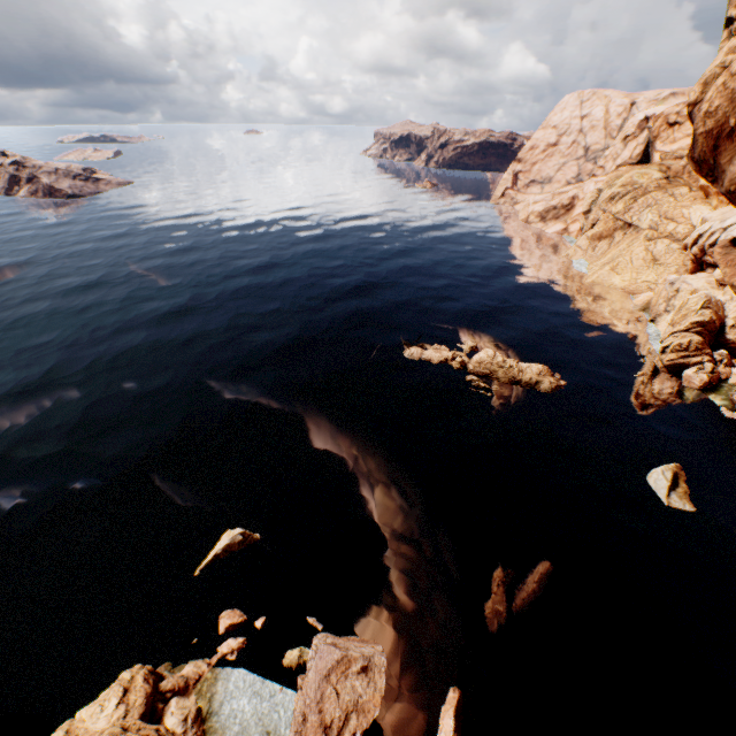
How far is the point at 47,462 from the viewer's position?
30750mm

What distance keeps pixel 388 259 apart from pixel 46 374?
54176 mm

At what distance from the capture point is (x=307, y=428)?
34344 mm

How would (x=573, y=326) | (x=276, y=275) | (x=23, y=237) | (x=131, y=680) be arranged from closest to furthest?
(x=131, y=680), (x=573, y=326), (x=276, y=275), (x=23, y=237)

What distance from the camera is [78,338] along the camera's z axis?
1829 inches

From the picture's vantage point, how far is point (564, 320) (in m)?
52.0

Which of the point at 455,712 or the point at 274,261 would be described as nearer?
the point at 455,712

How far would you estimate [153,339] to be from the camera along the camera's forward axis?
4641cm

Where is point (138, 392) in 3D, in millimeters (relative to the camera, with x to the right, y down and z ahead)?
(-23769, 2562, 38125)

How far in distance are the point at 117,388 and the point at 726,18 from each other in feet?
167

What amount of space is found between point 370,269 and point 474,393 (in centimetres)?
3617

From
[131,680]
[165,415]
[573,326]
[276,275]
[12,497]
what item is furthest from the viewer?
[276,275]

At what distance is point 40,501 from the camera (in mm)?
27781

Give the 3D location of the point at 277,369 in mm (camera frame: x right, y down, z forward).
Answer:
(-10226, 195, 41688)

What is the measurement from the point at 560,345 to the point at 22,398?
6032 centimetres

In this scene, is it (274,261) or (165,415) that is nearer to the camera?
(165,415)

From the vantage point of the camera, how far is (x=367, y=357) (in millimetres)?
43938

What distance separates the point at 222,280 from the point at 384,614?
5587 cm

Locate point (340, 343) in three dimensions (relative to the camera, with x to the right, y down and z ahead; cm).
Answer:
(-341, -312, 4638)

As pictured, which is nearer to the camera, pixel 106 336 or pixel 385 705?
pixel 385 705

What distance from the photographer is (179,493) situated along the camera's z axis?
93.5 ft

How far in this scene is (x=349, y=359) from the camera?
4350 centimetres

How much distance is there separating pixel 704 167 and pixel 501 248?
6412 cm
